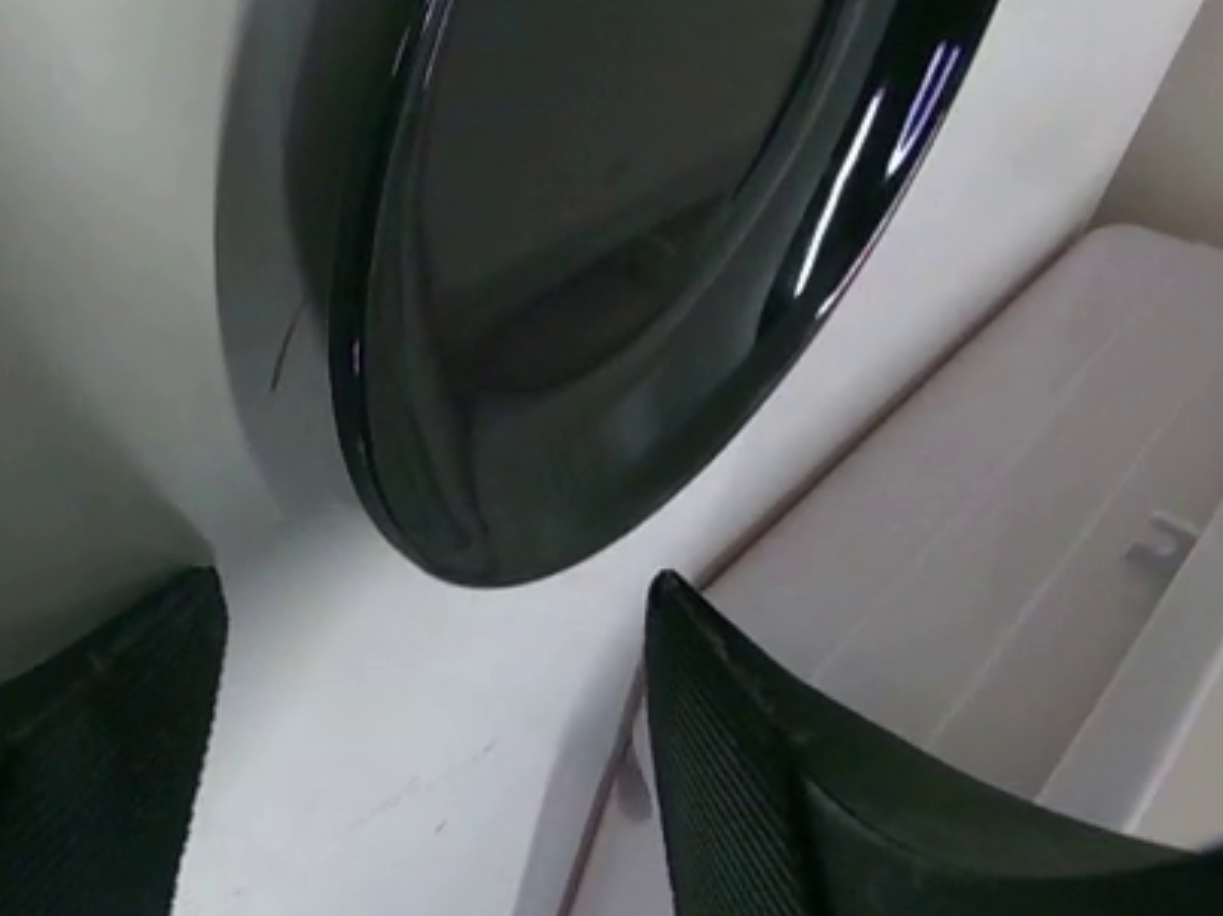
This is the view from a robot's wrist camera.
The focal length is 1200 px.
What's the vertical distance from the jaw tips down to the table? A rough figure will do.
2cm

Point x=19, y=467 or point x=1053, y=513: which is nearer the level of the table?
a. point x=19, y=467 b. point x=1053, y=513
a

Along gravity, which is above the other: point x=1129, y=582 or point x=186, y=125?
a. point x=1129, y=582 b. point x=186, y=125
a

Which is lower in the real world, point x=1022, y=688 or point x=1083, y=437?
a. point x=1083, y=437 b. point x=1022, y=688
a

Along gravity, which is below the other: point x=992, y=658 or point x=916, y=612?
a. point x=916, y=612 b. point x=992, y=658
a

